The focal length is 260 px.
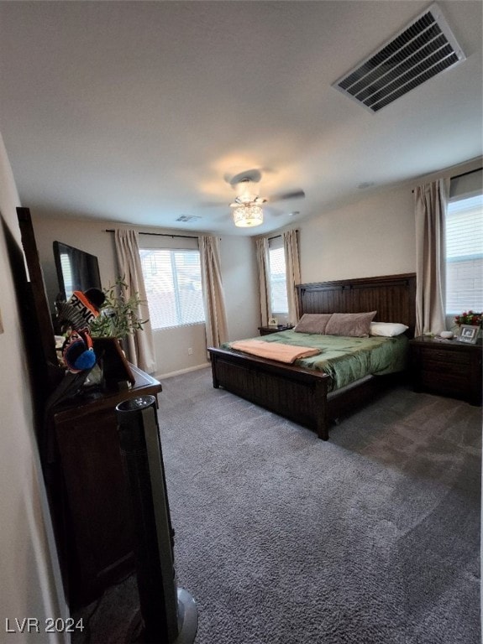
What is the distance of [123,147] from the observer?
1.97 meters

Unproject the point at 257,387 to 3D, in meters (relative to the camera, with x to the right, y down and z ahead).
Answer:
(0.18, 0.75, 2.95)

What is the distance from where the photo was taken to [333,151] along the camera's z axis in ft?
7.45

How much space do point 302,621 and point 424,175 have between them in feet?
13.4

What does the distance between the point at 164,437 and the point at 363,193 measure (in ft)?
12.6

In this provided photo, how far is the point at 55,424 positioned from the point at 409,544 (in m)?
1.78

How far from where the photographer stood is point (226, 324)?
495 centimetres

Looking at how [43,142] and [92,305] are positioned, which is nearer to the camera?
[92,305]

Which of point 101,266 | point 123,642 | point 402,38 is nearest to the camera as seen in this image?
point 123,642

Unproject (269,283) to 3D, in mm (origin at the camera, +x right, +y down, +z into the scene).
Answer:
(579, -799, 5383)

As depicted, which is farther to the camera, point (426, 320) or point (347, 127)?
point (426, 320)

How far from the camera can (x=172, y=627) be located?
95 cm

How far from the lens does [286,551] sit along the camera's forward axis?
1324 millimetres

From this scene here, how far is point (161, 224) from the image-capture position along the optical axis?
4098mm

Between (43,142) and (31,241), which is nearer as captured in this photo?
(31,241)

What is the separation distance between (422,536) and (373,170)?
3.12m

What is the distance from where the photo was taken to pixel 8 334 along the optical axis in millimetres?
818

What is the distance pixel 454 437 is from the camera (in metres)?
2.14

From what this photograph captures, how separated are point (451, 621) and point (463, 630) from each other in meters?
0.04

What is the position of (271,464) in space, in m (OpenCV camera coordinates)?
(0.23, 1.10, 1.99)

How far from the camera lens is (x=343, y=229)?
404 centimetres

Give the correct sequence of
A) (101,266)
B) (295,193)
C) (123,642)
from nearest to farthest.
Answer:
(123,642) < (295,193) < (101,266)

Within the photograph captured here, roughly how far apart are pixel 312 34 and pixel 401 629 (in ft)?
8.44
